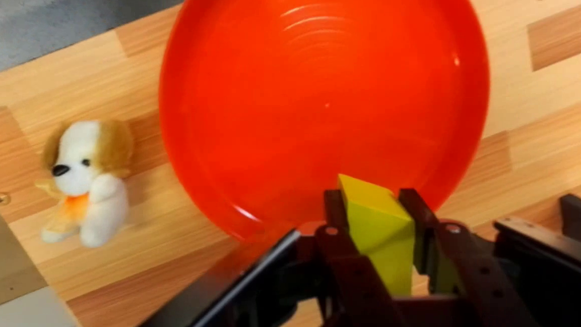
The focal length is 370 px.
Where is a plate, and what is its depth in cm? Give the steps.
Position in the image: (322, 103)
Edges: (159, 116), (486, 116)
Span in pixels = 486 - 159 = 327 px
Physical span ≈ 18.4 cm
Depth = focal length · physical span / span in pixels = 370 · 18.4 / 327 = 20.8 cm
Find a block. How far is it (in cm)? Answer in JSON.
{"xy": [378, 229], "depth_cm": 14.9}
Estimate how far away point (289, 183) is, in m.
0.23
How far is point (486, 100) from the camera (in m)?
0.22
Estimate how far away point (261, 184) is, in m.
0.23
